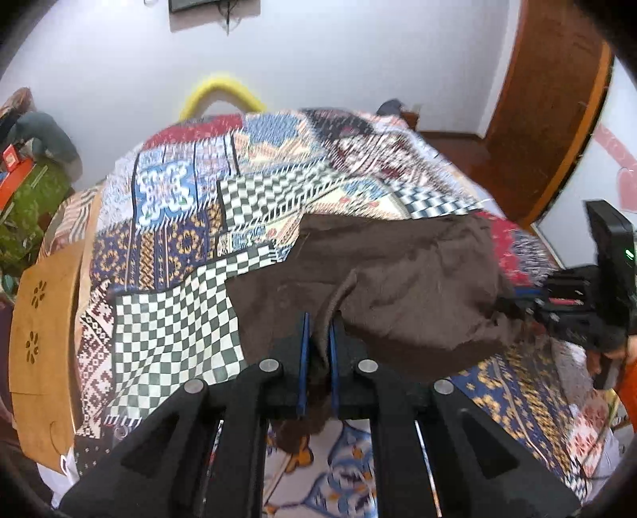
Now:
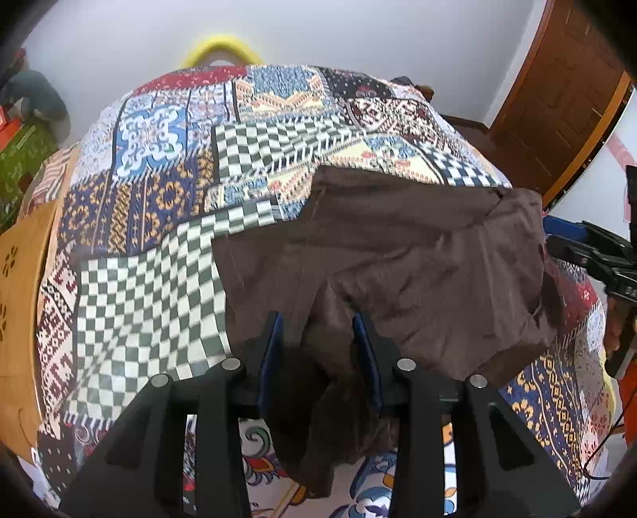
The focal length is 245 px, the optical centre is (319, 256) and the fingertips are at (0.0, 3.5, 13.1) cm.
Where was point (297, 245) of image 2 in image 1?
[287, 282]
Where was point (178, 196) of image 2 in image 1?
[194, 242]
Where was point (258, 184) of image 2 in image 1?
[258, 231]
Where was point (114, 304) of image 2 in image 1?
[148, 331]
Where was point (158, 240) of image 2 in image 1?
[181, 279]
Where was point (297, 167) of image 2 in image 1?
[288, 215]
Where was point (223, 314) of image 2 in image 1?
[237, 334]
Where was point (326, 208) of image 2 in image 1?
[307, 252]
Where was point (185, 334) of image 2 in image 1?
[208, 350]
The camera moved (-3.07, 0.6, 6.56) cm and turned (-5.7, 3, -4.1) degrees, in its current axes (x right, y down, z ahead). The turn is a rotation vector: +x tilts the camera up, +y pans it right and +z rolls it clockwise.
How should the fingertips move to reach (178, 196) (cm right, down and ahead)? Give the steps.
Match in image 1: (194, 242)
Lens distortion: too large to triangulate
Depth by eye ≈ 26.7 cm
Right of the camera ≈ -18.0 cm
Down from the camera ≈ -7.7 cm
From the fingertips = (right, down, depth) − fingertips = (-18.0, -7.7, 26.7) − (0.0, 3.5, 13.1) = (-18.0, -11.2, 13.6) cm
Between the fingers? no
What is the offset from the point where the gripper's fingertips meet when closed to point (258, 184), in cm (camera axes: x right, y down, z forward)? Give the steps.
Match in image 1: (258, 231)
Lens distortion: too large to triangulate
Depth by eye ≈ 25.7 cm
Right of the camera ≈ -6.8 cm
Down from the camera ≈ -8.0 cm
From the fingertips = (right, down, depth) − fingertips = (-6.8, -8.0, 25.7) − (0.0, 3.5, 13.1) = (-6.8, -11.5, 12.6) cm
Between the fingers? no
